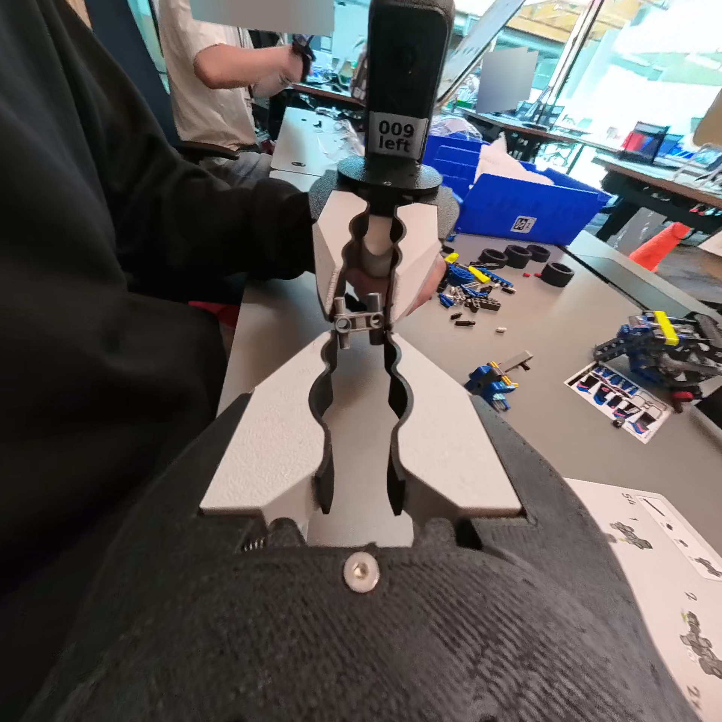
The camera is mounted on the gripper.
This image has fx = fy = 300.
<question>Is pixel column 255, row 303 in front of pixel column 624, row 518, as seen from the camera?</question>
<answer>Nope</answer>
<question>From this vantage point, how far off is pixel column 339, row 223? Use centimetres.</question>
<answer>16.8</answer>
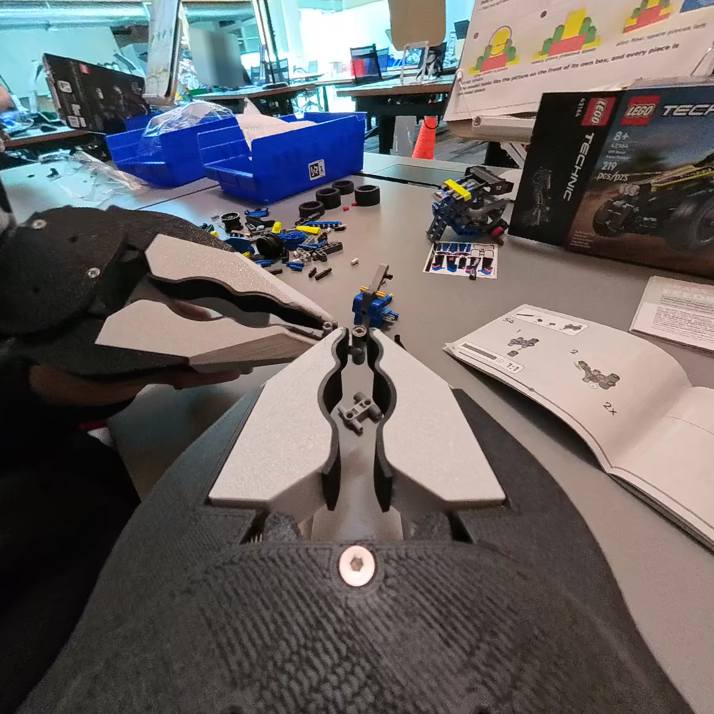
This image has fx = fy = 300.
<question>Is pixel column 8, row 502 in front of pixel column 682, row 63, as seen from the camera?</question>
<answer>Yep</answer>
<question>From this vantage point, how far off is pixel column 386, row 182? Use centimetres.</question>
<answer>61.3</answer>
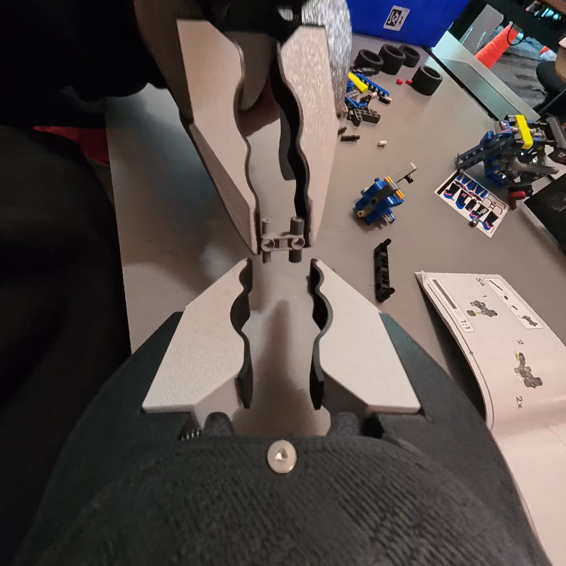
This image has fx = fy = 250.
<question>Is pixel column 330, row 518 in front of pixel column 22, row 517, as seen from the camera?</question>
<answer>Yep</answer>
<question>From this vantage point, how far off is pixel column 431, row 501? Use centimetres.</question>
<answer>4.4</answer>
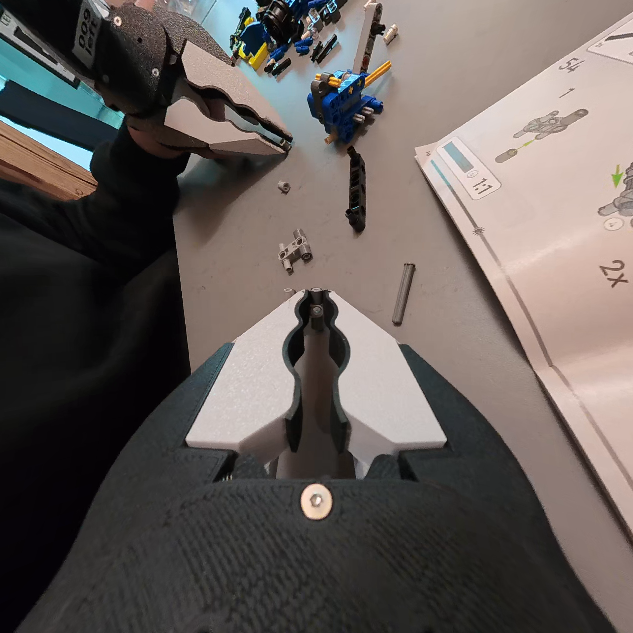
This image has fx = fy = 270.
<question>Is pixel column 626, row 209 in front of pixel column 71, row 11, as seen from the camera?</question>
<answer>Yep</answer>
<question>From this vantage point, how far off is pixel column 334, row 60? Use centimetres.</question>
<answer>23.4</answer>
